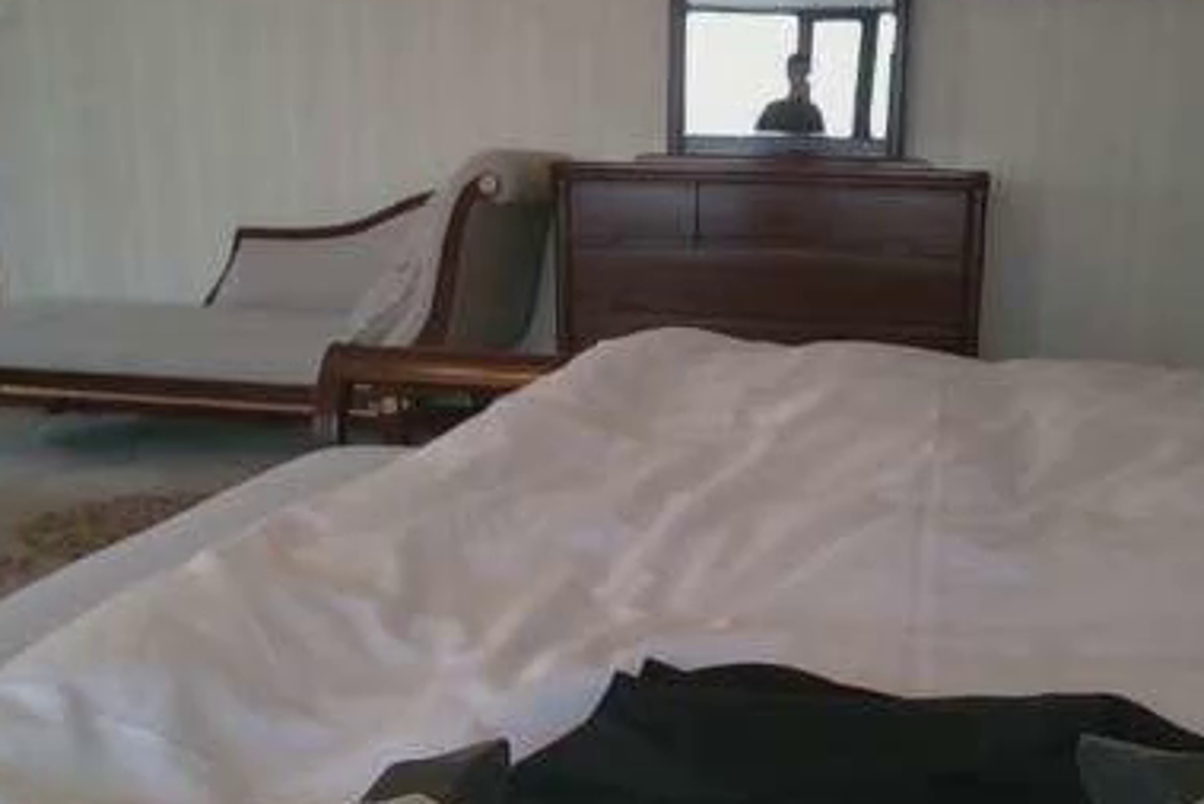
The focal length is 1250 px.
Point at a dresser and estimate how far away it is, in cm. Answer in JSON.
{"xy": [792, 252], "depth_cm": 326.9}
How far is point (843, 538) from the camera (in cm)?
90.3
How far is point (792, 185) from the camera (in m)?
3.231
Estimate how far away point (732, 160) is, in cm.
328.3
